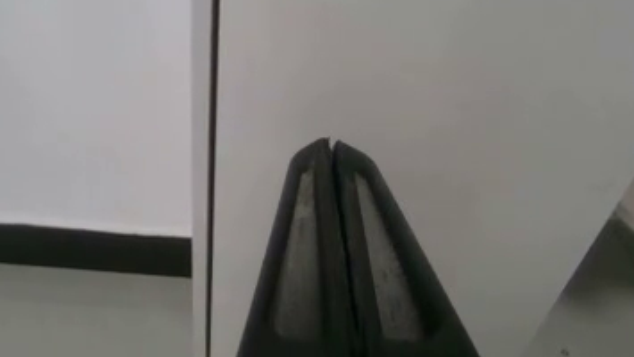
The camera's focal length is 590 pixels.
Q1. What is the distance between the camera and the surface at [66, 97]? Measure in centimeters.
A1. Looks like 57.1 cm.

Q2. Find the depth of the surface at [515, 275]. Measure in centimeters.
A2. Its depth is about 36.9 cm.

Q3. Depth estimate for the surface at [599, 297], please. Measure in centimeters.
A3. Roughly 62.9 cm.

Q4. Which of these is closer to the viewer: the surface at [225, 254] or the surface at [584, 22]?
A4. That would be the surface at [584, 22].

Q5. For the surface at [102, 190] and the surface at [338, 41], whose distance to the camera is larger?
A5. The surface at [102, 190] is farther.

